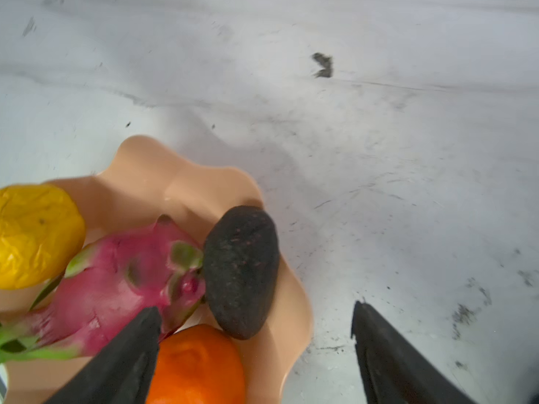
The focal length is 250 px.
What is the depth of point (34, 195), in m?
0.174
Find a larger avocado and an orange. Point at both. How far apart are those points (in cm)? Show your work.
Larger avocado: at (242, 255), depth ≈ 15.0 cm
Orange: at (22, 226), depth ≈ 15.8 cm
Offset across the image ≈ 14.2 cm
Depth offset = 15.8 − 15.0 = 0.8 cm
Total distance = √(offset across the image² + depth offset²) = √(14.2² + 0.8²) = 14.2 cm
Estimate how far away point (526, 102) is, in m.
0.235
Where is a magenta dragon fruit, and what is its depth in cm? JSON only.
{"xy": [132, 272], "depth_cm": 15.8}
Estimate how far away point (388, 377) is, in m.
0.073
